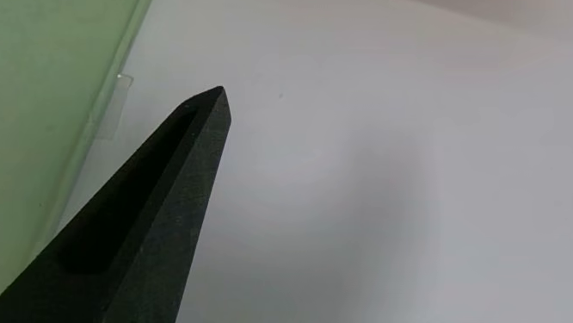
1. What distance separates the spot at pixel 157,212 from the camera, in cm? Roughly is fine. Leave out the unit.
9
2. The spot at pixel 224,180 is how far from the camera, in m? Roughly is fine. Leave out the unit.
0.24
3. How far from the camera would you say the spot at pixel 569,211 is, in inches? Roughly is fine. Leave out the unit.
10
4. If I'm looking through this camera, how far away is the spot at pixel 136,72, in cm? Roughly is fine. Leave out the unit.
25
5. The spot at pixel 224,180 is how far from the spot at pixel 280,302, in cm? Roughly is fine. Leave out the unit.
5
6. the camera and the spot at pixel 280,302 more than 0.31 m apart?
no
